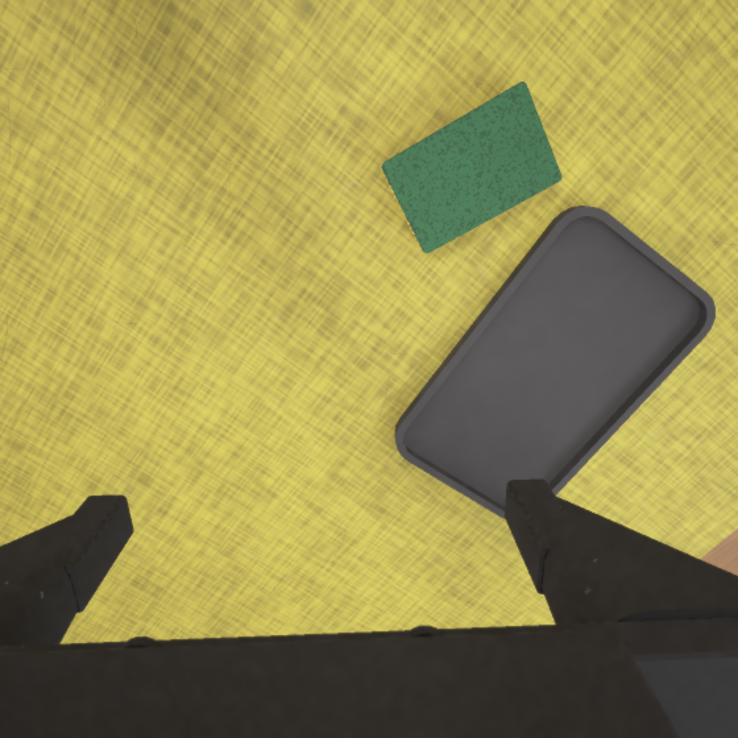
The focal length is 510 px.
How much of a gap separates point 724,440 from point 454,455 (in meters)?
0.24

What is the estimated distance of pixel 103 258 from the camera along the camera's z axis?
38.8 centimetres

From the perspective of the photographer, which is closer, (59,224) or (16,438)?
(59,224)

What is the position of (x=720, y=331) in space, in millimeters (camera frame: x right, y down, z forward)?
(282, -30, 414)

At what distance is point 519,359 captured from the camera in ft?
1.37

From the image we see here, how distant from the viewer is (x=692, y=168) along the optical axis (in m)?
0.37

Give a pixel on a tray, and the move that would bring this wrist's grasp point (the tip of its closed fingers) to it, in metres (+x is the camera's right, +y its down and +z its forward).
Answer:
(555,360), offset (0.162, -0.037, 0.306)

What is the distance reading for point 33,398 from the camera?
42.7 cm

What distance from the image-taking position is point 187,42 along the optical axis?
0.34 m

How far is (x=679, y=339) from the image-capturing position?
412 mm

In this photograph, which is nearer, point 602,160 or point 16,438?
point 602,160

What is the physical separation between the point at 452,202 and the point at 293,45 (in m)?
0.15

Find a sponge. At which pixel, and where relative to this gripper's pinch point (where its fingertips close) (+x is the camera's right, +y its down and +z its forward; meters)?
[472,169], offset (0.080, -0.163, 0.233)

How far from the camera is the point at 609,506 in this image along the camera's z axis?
0.47 metres

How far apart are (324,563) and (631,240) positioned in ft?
1.25

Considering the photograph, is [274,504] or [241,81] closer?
[241,81]

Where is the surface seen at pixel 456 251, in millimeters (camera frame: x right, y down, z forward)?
(66, -89, 389)

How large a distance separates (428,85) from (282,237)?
0.479ft

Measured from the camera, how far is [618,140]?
0.36 metres
